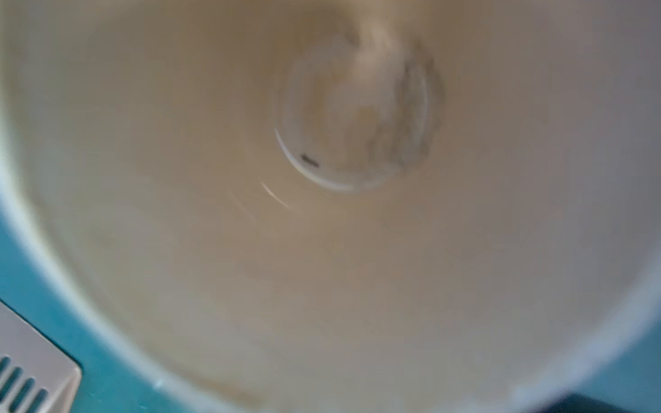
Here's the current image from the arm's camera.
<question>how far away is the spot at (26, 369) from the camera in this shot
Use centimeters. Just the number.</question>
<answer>17.8</answer>
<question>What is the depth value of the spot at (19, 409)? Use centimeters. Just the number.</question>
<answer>17.5</answer>
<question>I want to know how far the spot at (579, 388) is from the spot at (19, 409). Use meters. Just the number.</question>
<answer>0.296</answer>
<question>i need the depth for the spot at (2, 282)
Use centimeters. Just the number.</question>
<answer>18.2</answer>
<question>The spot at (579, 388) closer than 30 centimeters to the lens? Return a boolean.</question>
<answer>True</answer>
